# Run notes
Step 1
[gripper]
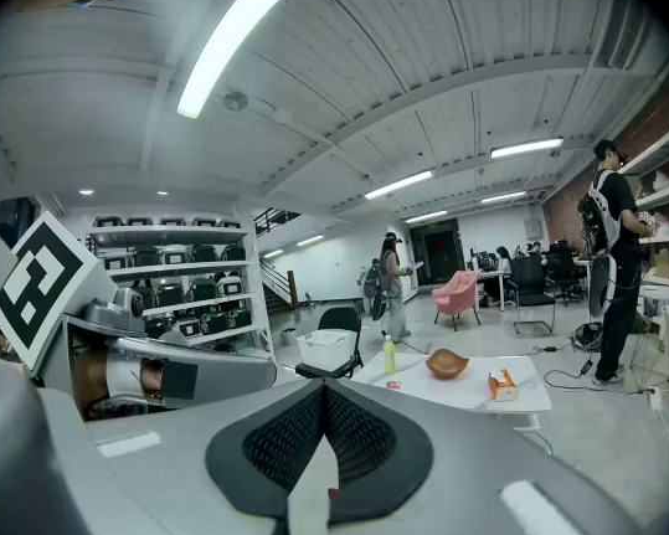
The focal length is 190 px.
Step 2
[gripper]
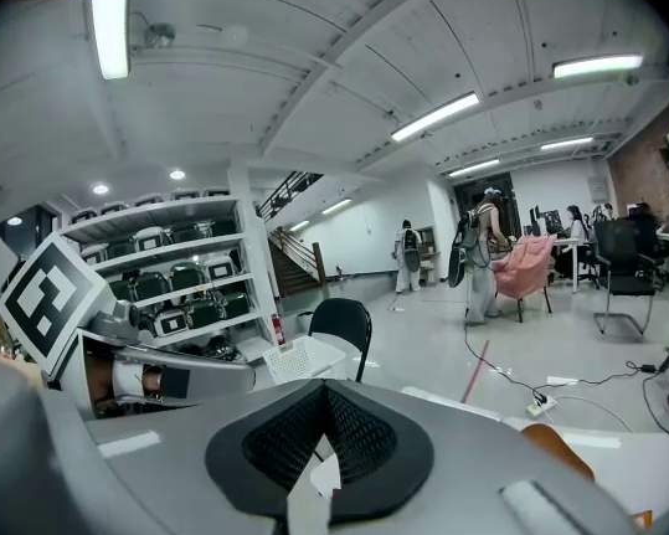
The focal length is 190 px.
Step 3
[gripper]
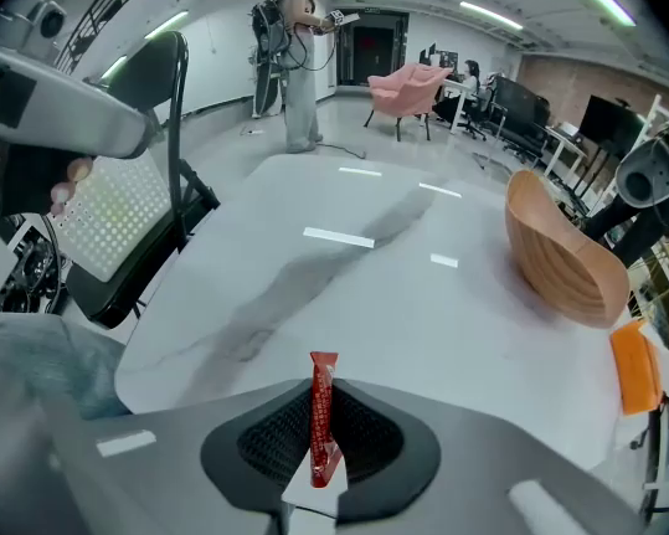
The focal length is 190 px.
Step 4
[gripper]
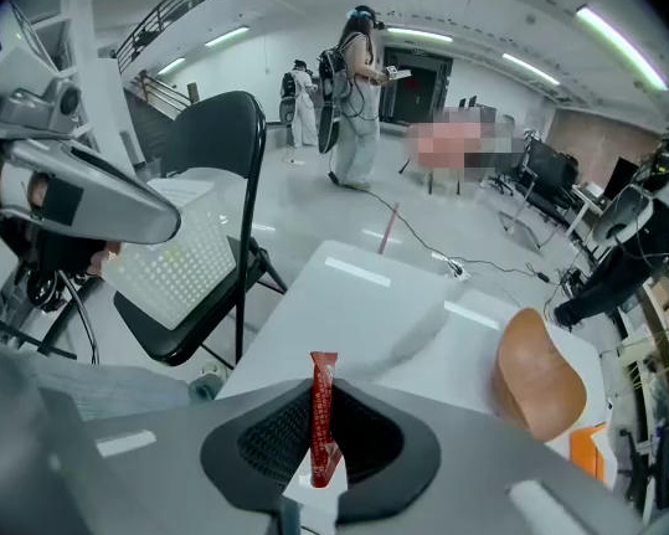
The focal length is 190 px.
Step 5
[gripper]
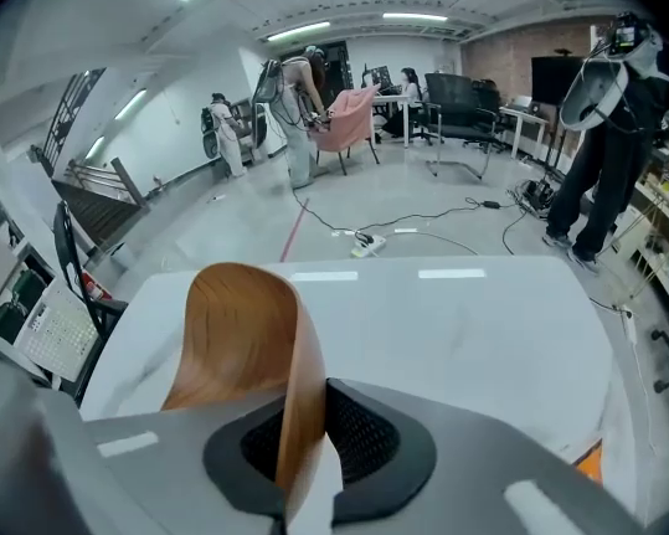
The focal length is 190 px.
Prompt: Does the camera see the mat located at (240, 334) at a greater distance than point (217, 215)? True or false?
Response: false

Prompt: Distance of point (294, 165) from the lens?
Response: It's 1.74 meters away.

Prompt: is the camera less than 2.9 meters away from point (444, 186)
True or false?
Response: true

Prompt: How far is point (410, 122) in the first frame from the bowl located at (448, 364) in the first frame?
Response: I get 2.75 meters.

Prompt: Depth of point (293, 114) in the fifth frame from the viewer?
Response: 1.47 meters from the camera.

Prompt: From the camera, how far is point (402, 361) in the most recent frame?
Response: Close to 0.18 meters.

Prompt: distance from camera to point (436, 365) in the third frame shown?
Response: Depth: 0.14 meters.

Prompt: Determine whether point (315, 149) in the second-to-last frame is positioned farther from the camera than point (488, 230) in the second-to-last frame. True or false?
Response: true

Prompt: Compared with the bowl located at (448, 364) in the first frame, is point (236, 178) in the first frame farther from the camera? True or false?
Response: true

